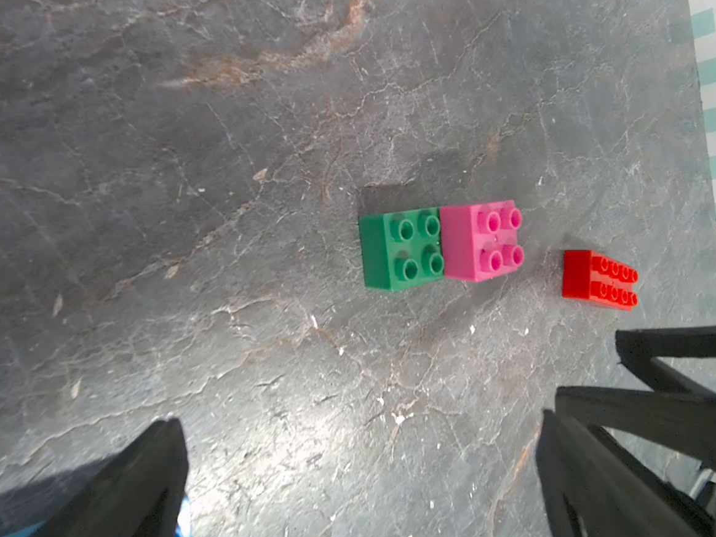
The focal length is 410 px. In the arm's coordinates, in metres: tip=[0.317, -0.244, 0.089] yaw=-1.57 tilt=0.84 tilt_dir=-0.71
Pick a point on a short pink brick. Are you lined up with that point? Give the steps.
Short pink brick: at (478, 229)
Where the gripper would land if lowered straight down: (238, 382)
Gap right in the picture ≈ 0.090 m
Gap up in the picture ≈ 0.055 m
Picture right, in the arm's axes = (cos(yaw), sin(yaw)) = (cos(-1.57), sin(-1.57)) = (0.001, -1.000)
Picture up, in the arm's axes = (-sin(yaw), cos(yaw)) = (1.000, 0.001)
Move = gap right * picture right + gap up * picture up = 0.090 * (0.001, -1.000) + 0.055 * (1.000, 0.001) = (0.055, -0.090) m
Target = tip + move = (0.317, -0.244) + (0.055, -0.090) = (0.372, -0.334) m
Distance to move = sqrt(0.055^2 + (-0.090)^2) = 0.105 m
Lined up (within 0.02 m)? 0.105 >= 0.02, so no
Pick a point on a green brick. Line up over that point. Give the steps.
Green brick: at (400, 236)
Where the gripper would land if lowered straight down: (238, 382)
Gap right in the picture ≈ 0.064 m
Gap up in the picture ≈ 0.053 m
Picture right, in the arm's axes = (cos(yaw), sin(yaw)) = (cos(-1.57), sin(-1.57)) = (0.001, -1.000)
Picture up, in the arm's axes = (-sin(yaw), cos(yaw)) = (1.000, 0.001)
Move = gap right * picture right + gap up * picture up = 0.064 * (0.001, -1.000) + 0.053 * (1.000, 0.001) = (0.053, -0.064) m
Target = tip + move = (0.317, -0.244) + (0.053, -0.064) = (0.370, -0.308) m
Distance to move = sqrt(0.053^2 + (-0.064)^2) = 0.083 m
Lined up to begin with (within 0.02 m)? 0.083 >= 0.02, so no
